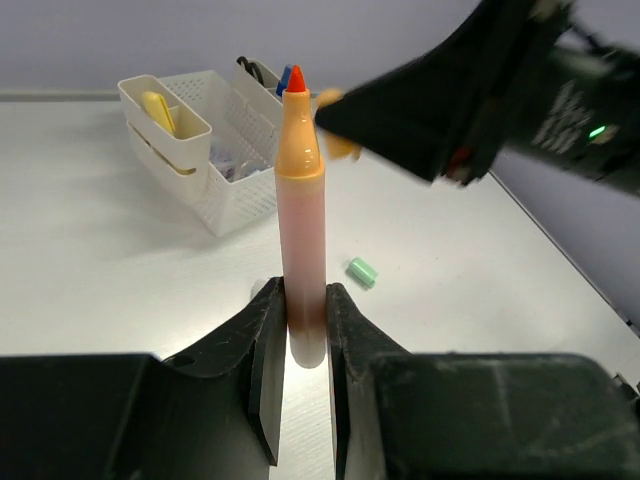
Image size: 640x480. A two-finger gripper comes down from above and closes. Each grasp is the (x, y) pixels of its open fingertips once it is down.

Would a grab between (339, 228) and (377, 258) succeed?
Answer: No

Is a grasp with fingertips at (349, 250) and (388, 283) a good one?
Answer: No

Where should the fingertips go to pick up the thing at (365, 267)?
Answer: [[345, 263], [378, 282]]

